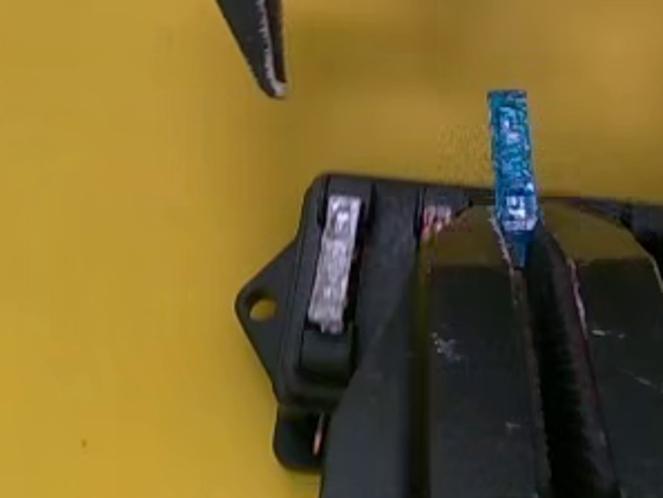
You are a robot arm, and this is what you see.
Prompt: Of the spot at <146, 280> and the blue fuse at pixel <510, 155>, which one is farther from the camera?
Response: The more distant is the spot at <146, 280>.

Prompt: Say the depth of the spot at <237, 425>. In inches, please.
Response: About 6.1 inches.

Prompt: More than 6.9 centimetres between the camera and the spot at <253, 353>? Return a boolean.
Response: true

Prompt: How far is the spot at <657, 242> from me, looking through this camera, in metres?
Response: Its depth is about 0.141 metres.

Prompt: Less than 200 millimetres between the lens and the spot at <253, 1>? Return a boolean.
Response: true

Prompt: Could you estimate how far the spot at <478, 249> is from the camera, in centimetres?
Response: 8.0 centimetres from the camera.

